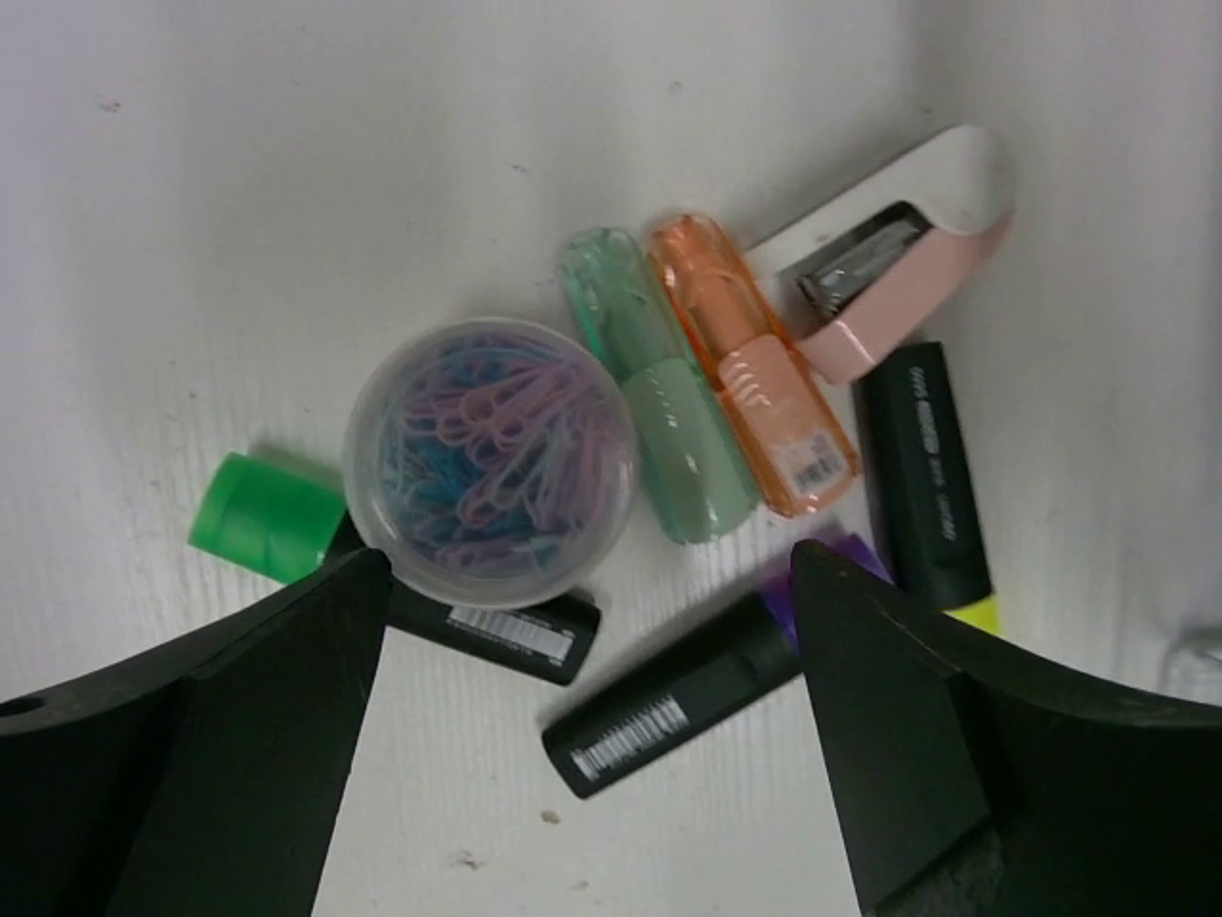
If this photo were printed and then turned round through a full circle, which side would the orange pen near (799, 453) be on, right or left?
Right.

To get the orange pen near (799, 453) more centred, should the arm rotate the camera a bit left?
No.

